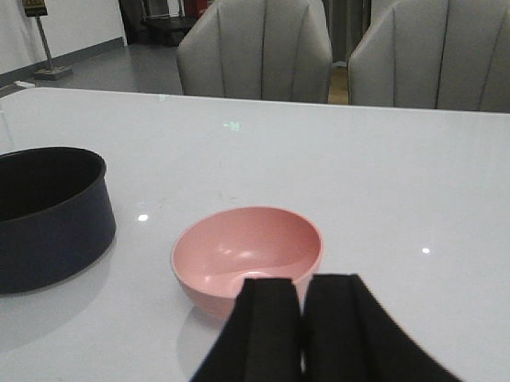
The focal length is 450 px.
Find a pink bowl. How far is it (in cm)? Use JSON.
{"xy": [252, 242], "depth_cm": 45.9}
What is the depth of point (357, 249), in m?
0.493
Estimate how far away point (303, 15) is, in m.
1.301
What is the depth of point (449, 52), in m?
1.215
